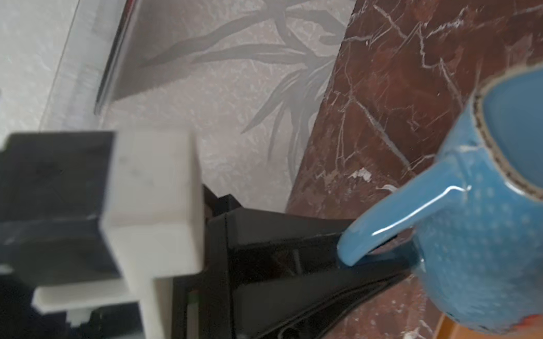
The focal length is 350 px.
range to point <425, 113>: 14.5 inches.
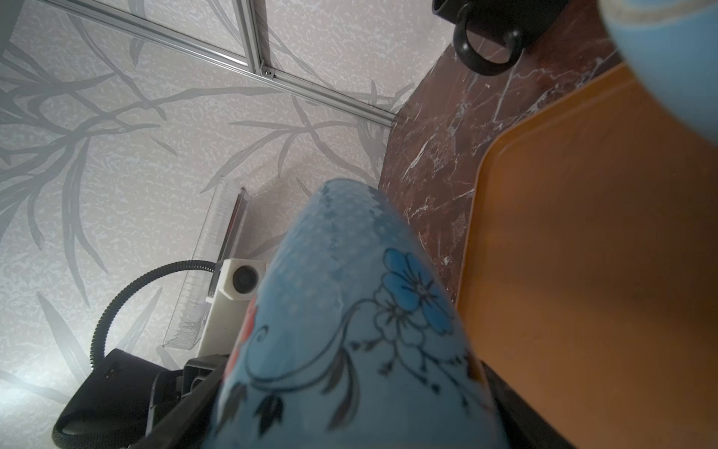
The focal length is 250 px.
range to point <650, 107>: 5.6 inches.
